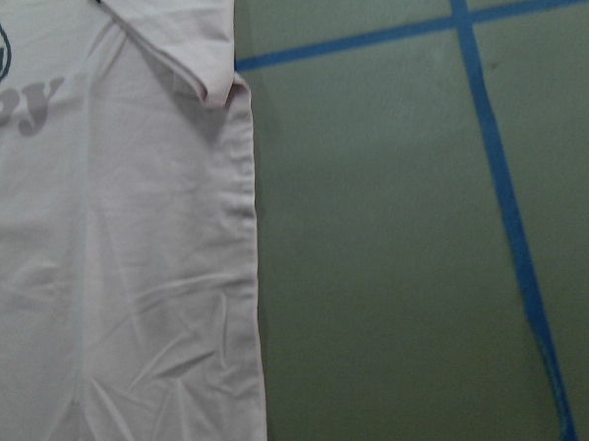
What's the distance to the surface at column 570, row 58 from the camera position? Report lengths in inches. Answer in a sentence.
The surface at column 570, row 58 sits 10.6 inches from the camera.
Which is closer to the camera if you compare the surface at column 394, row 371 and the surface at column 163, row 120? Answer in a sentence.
In the depth comparison of the surface at column 394, row 371 and the surface at column 163, row 120, the closer one is the surface at column 394, row 371.
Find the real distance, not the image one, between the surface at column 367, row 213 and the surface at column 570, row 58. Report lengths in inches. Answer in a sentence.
Measured point to point, the surface at column 367, row 213 and the surface at column 570, row 58 are 6.0 inches apart.
